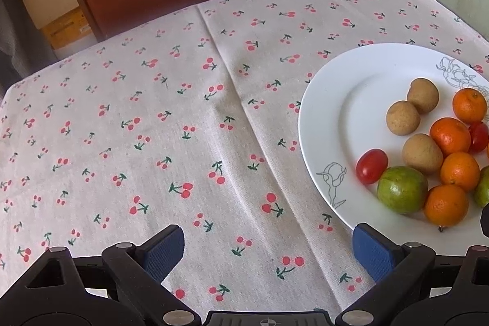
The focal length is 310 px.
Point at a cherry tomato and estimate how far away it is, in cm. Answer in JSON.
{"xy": [374, 161], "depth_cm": 18.9}
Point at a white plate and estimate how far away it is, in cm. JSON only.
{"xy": [347, 100], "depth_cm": 23.5}
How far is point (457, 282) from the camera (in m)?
0.067
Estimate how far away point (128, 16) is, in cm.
33.6
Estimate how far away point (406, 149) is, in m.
0.191
